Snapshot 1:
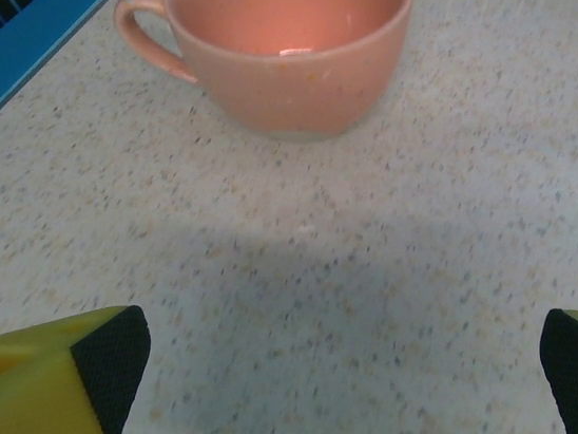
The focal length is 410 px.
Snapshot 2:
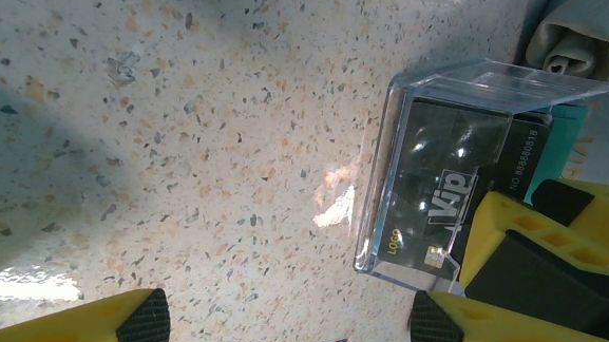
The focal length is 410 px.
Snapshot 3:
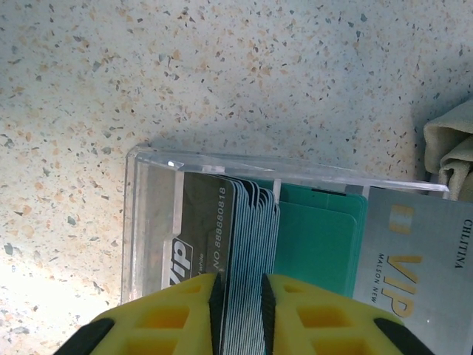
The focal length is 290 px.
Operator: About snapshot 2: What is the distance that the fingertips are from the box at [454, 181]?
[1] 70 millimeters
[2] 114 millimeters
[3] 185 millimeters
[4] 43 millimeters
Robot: 2
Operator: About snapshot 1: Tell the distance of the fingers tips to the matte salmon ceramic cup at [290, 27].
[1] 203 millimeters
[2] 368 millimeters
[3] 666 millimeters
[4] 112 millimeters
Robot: 1
